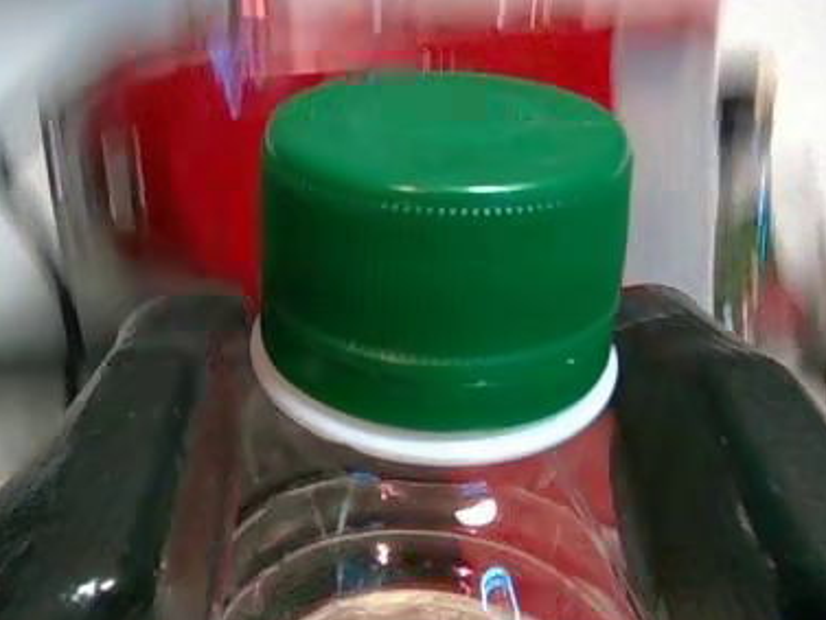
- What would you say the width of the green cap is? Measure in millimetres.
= 29
